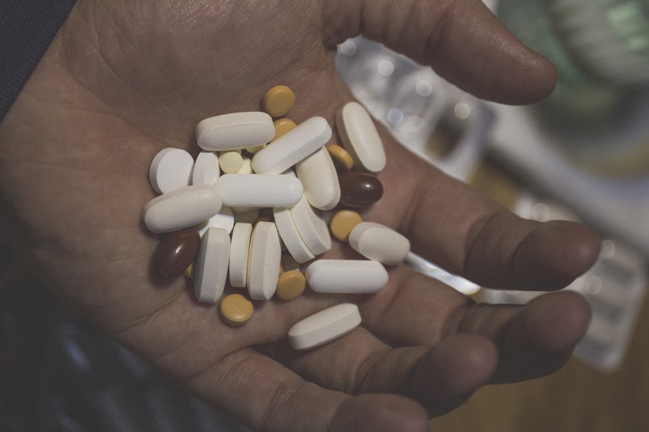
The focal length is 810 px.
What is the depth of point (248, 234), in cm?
18.7
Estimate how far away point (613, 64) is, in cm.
23.7
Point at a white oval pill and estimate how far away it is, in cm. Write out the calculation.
Pixel: (259, 190)
Opposite edges: (215, 188), (302, 191)
Apparent size = √((302 - 215)² + (191 - 188)²) = 87 px
Physical size ≈ 2.0 cm
Distance from the camera = focal length · physical size / apparent size = 810 · 2.0 / 87 = 18.6 cm
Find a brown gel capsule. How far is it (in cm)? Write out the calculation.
Pixel: (175, 252)
Opposite edges: (157, 274), (195, 229)
Apparent size = √((195 - 157)² + (274 - 229)²) = 59 px
Physical size ≈ 1.3 cm
Distance from the camera = focal length · physical size / apparent size = 810 · 1.3 / 59 = 17.8 cm
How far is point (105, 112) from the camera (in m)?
0.18
